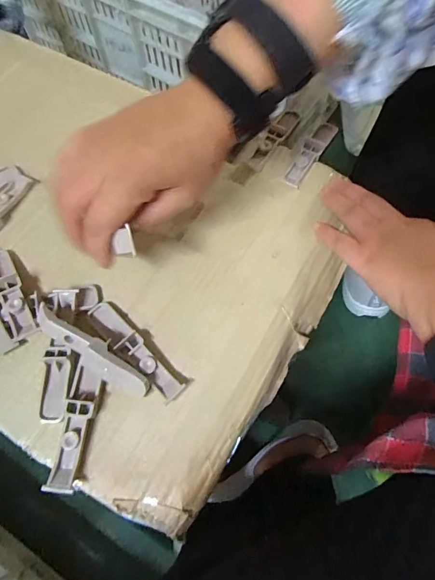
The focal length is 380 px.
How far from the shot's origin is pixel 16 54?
1.452 ft

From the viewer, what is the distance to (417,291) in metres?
0.244

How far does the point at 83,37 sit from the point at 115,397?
58.7cm

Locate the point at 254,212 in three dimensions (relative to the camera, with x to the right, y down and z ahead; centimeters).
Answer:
(3.4, -7.2, 34.9)

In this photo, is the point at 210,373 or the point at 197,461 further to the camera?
the point at 210,373

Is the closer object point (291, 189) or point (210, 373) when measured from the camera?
point (210, 373)

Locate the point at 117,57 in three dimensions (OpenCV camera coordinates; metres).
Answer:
(-0.157, -0.366, 0.599)

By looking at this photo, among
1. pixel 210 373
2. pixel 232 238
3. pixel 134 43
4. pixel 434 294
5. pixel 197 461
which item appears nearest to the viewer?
pixel 434 294

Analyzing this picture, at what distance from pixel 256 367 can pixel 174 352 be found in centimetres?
6.5

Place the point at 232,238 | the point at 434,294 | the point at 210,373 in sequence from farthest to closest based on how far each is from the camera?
the point at 232,238
the point at 210,373
the point at 434,294

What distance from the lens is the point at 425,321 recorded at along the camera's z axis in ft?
0.783

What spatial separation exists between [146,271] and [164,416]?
0.121 meters

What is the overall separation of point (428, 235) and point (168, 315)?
0.206 m

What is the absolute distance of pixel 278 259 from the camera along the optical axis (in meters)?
0.330

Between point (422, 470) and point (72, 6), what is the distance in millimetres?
710

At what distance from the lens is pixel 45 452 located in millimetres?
267

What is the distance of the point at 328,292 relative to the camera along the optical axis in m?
0.332

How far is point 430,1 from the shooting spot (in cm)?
20.3

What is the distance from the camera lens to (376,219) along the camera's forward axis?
0.299 m

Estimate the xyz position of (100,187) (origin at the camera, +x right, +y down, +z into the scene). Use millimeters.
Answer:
(-71, -62, 232)

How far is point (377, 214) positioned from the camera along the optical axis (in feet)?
0.993

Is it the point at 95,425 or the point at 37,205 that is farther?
the point at 37,205

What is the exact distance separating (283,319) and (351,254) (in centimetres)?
7.4
